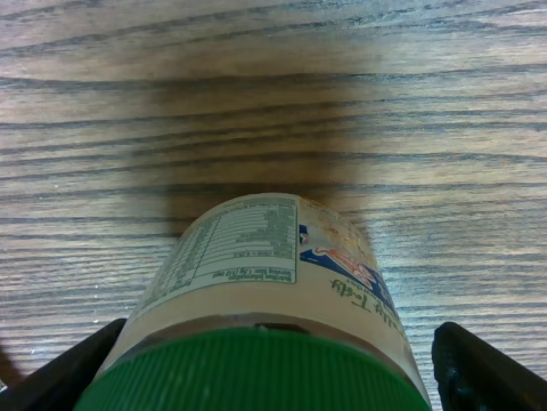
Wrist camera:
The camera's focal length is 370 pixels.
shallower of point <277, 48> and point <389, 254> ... Point <277, 48>
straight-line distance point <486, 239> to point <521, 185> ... 20 millimetres
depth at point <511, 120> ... 101 millimetres
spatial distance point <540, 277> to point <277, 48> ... 114 millimetres
